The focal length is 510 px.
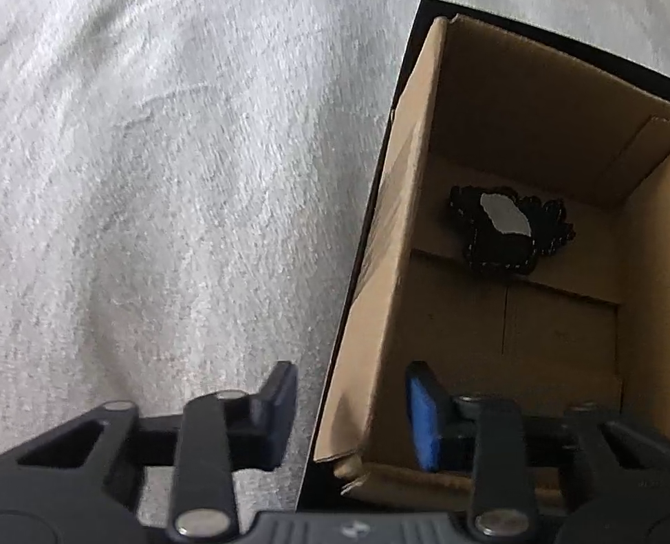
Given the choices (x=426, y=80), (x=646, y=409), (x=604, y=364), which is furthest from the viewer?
(x=604, y=364)

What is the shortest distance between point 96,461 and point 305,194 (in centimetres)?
20.3

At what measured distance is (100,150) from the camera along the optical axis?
26.9cm

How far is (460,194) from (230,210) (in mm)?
116

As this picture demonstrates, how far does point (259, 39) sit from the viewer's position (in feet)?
1.058

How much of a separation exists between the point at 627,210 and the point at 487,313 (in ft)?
0.362

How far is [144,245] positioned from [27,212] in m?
0.079

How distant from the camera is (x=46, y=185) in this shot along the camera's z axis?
0.257m

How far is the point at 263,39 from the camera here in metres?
0.322

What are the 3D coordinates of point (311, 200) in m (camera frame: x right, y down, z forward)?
(-0.012, -0.037, 0.261)

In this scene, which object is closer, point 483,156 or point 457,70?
point 457,70

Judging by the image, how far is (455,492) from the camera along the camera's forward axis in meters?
0.138

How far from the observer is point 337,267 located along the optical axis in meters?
0.246

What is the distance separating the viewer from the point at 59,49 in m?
0.307

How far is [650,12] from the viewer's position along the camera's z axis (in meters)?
0.407

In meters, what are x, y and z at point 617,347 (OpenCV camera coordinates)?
(0.145, 0.041, 0.234)

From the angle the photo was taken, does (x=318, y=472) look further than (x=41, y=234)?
No

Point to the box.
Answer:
(360, 323)
